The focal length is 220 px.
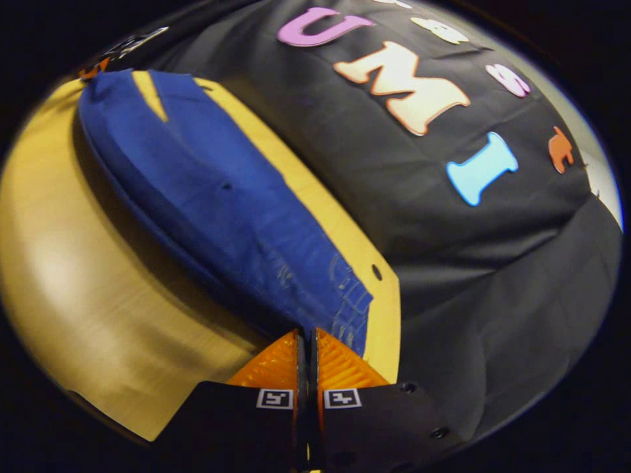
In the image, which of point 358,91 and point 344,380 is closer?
point 344,380

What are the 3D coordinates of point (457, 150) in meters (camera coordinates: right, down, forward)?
(0.441, -0.302, 0.486)

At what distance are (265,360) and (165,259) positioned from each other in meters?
0.14

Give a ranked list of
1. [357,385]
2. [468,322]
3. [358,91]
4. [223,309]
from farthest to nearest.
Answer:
[468,322]
[358,91]
[223,309]
[357,385]

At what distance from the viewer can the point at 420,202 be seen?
23.20 inches

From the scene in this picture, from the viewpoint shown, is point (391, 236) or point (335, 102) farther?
point (391, 236)

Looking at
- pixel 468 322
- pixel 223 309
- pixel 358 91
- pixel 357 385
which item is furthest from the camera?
pixel 468 322

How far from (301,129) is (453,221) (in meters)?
0.60

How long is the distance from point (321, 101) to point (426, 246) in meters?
0.65

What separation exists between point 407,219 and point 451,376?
0.67 metres

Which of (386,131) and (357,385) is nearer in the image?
(357,385)

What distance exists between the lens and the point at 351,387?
7.1 centimetres

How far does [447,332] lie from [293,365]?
83.4 centimetres

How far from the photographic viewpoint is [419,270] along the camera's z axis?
0.72 meters

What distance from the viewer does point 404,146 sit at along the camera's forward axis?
53.0cm

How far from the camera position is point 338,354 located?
0.10 metres

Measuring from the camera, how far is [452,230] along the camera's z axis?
1.966 ft

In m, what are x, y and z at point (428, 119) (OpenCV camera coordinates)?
(0.342, -0.402, 0.469)

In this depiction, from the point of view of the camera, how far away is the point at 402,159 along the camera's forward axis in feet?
1.80

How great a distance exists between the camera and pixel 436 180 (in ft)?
1.78

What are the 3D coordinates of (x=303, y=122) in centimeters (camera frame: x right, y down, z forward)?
(-3.6, -41.6, 58.2)

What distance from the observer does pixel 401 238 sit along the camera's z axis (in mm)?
674

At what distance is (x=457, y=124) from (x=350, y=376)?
0.74 meters
